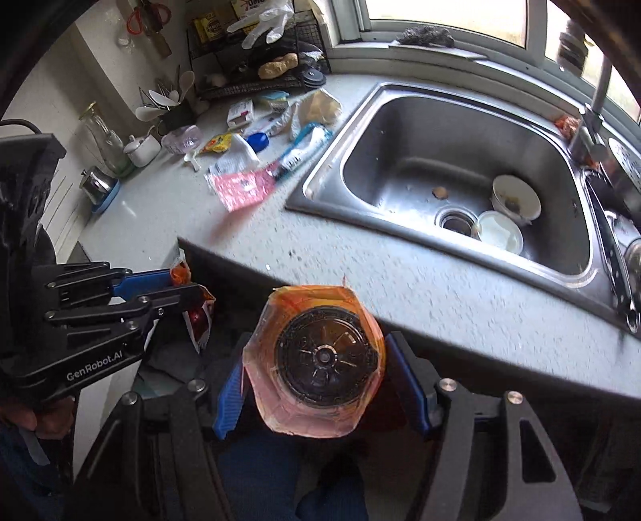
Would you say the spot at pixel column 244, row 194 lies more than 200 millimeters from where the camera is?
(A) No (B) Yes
B
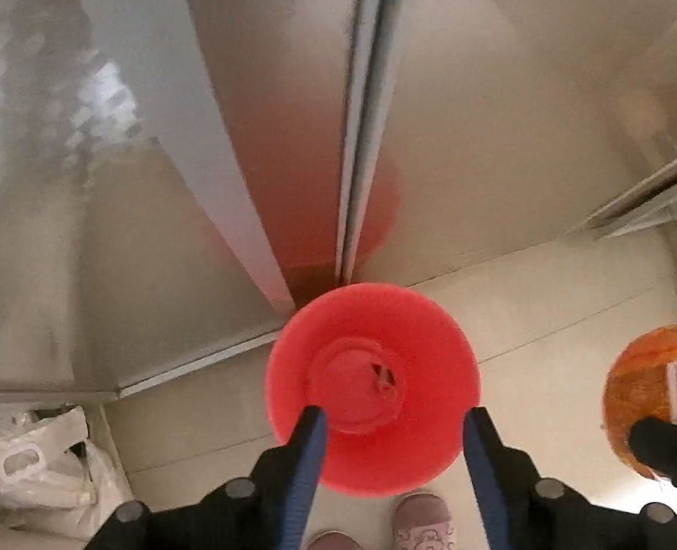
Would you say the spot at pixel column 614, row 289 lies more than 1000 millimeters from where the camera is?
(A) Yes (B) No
B
